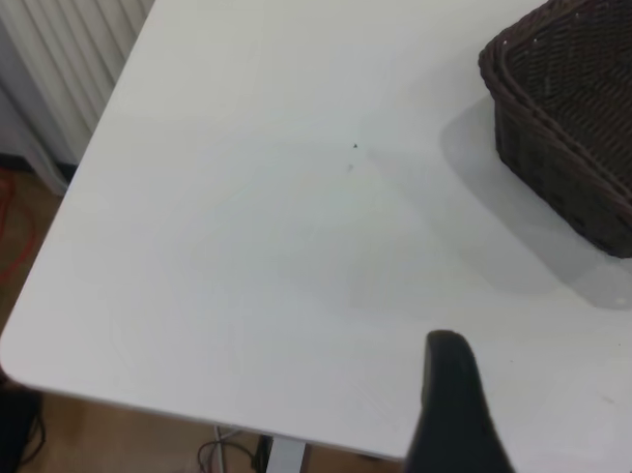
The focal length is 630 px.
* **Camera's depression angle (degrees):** 62
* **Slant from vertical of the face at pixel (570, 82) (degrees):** 14
